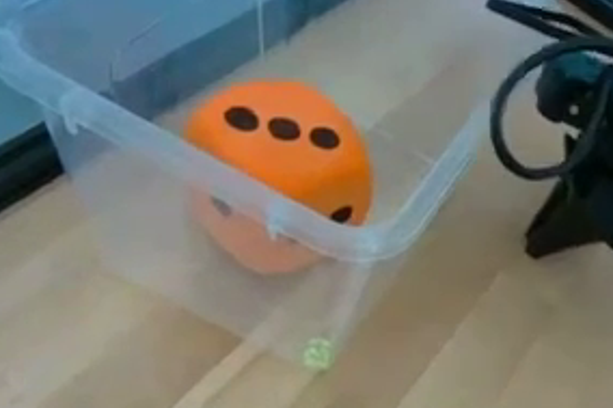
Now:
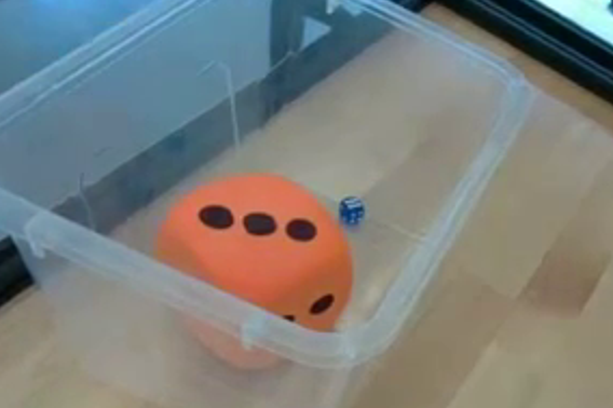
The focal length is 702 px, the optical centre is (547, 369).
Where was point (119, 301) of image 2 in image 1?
[148, 187]
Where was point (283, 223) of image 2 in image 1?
[307, 130]
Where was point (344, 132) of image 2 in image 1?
[366, 53]
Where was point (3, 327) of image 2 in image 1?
[27, 217]
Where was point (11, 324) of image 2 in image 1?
[35, 215]
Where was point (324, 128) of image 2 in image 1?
[347, 47]
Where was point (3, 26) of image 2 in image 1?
out of view
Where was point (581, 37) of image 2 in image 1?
out of view
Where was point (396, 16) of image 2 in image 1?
out of view
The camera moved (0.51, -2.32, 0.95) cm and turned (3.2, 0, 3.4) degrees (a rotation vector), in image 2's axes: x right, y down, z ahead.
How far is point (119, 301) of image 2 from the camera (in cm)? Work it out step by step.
Same point in image 1: (148, 187)
Lens distortion: small
With the camera's turn undone = (148, 187) rotated by (-3.2, 0, -3.4) degrees = (144, 252)
Shift in y = 252 - 301 = -49 px
Pixels from centre = 252 - 369 = -117 px
Depth = (focal length · move down - pixels from centre · move ahead) / shift = (702 · (-2.32) - (-117) · 0.95) / (-49) = (-1628.64 - (-111.15)) / (-49) = -1517.49 / (-49) = 31.0 cm
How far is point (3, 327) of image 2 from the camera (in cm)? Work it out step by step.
Same point in image 1: (27, 217)
Lens distortion: too large to triangulate
Depth by eye ≈ 38.9 cm
